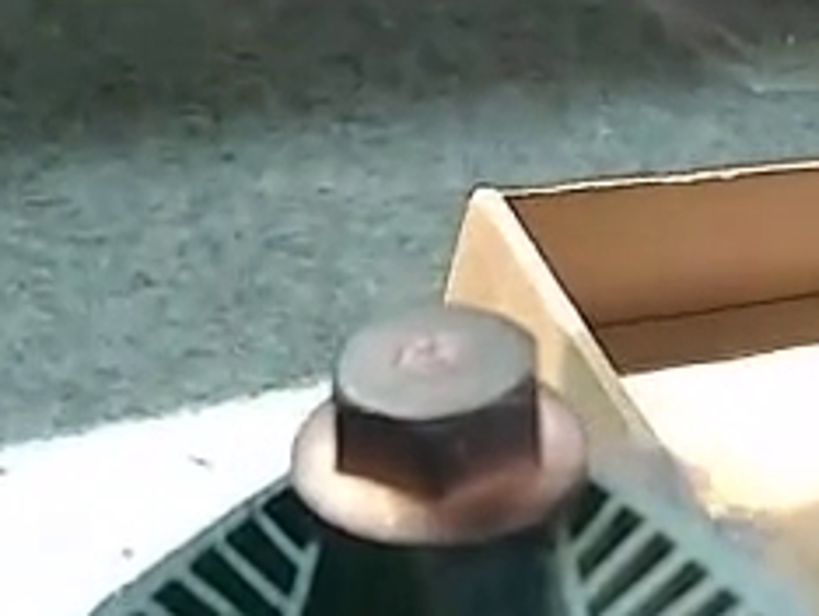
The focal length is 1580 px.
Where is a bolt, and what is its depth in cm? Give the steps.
Location: (435, 397)
Opposite edges: (335, 408), (537, 393)
Apparent size = sqrt((537 - 335)^2 + (408 - 393)^2) = 203 px
Physical size ≈ 1.5 cm
Depth = focal length * physical size / apparent size = 1580 * 1.5 / 203 = 11.7 cm
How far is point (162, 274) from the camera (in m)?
0.399
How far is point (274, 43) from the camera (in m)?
0.498
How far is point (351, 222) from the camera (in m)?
0.432
